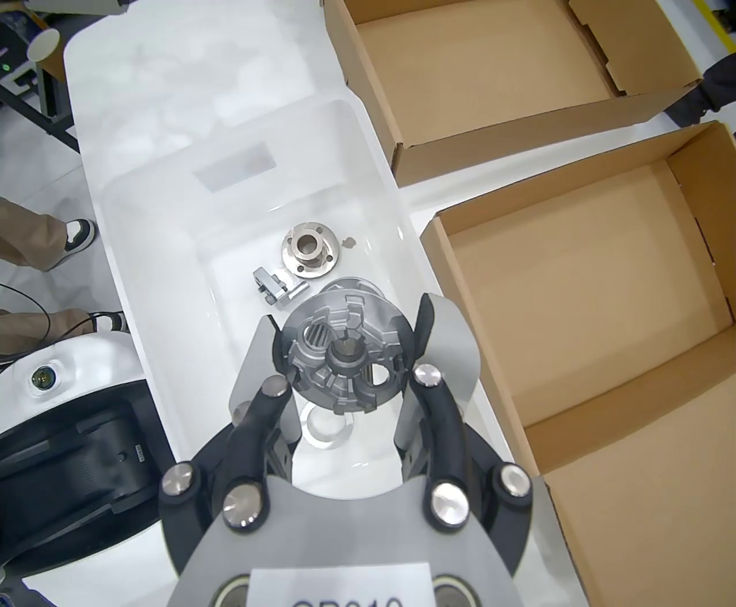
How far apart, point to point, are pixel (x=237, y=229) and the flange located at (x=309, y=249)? 7.9 cm
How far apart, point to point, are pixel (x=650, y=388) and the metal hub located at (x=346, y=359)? 29.2 cm
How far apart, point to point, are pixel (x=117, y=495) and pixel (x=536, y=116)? 92.8 cm
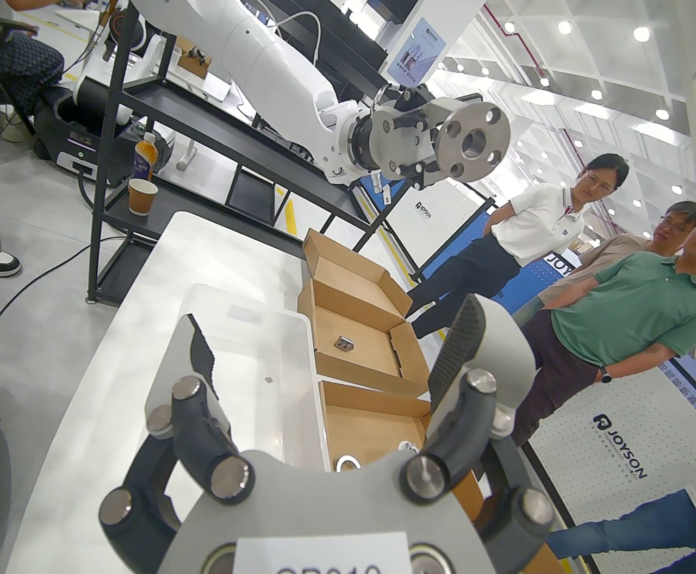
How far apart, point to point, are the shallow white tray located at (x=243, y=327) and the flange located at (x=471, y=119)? 41.0 cm
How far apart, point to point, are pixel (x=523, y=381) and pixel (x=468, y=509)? 52.0 cm
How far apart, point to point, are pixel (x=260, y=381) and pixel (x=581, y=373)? 126.5 cm
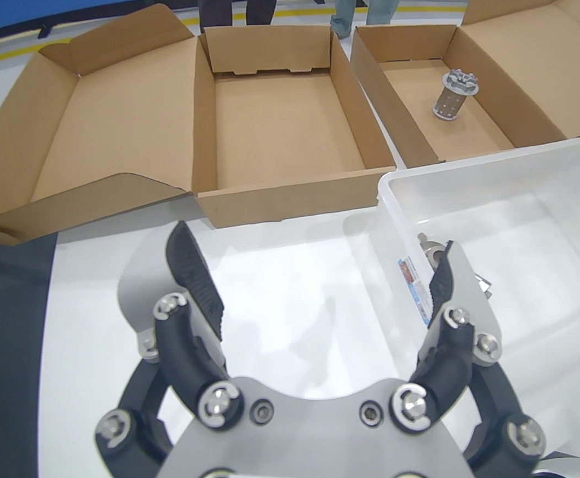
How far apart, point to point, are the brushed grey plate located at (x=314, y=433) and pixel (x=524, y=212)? 41.9 cm
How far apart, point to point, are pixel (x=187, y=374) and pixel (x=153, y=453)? 2.1 cm
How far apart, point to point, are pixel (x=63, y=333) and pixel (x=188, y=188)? 20.5 cm
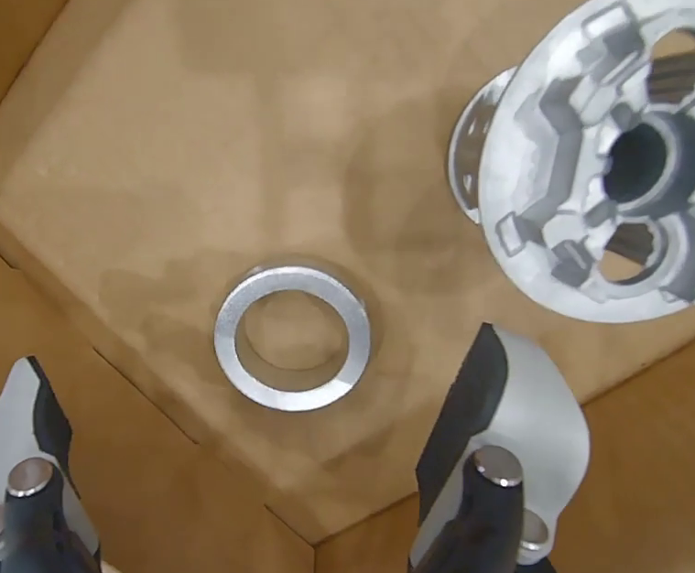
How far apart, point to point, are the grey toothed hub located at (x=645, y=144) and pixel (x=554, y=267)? 2.5 cm
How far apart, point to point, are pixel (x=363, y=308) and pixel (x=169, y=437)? 9.0 cm
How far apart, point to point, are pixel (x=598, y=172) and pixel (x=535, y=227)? 1.3 cm
